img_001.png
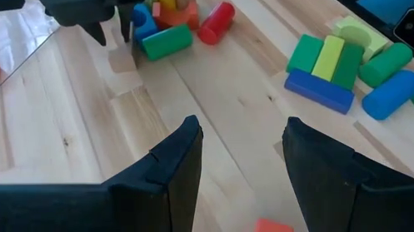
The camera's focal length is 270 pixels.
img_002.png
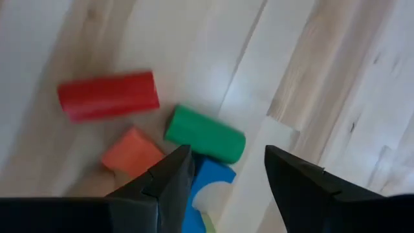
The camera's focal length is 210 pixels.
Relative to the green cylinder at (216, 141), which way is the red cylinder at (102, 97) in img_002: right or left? left
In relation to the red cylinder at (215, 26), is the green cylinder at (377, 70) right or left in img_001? right
